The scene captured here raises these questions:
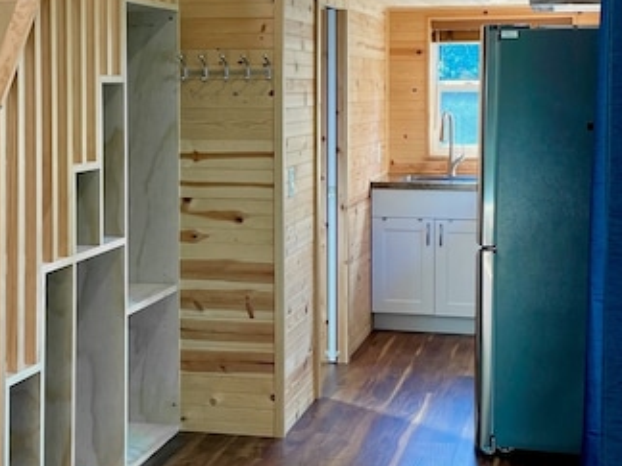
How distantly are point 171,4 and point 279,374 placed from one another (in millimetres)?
1694

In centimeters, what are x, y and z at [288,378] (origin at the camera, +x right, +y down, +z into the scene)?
(-10, 66, 521)

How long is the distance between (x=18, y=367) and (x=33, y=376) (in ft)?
0.51

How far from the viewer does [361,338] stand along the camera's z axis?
697 centimetres

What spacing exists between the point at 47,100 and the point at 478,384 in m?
2.26

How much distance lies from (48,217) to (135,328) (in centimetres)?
148

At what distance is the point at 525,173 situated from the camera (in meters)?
4.76

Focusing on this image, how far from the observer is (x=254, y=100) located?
16.3ft

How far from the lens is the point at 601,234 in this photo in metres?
3.91

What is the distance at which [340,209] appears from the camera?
6.38 m

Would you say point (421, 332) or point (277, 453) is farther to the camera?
point (421, 332)

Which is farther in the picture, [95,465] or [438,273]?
[438,273]

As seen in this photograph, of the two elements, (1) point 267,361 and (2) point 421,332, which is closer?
(1) point 267,361

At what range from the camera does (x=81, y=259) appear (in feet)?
13.2

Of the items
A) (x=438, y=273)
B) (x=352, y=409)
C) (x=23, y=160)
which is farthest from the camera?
(x=438, y=273)

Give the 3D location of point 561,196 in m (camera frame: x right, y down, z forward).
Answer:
(1.03, -0.15, 4.74)

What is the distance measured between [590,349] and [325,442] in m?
1.33

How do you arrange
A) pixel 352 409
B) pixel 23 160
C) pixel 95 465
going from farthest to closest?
pixel 352 409 → pixel 95 465 → pixel 23 160

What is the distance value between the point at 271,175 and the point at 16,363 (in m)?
1.76

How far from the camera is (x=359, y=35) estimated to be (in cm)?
684

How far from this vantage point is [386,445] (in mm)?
4994

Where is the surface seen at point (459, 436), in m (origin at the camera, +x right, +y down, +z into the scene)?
(0.66, 0.90, 5.14)

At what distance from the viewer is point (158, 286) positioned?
505cm
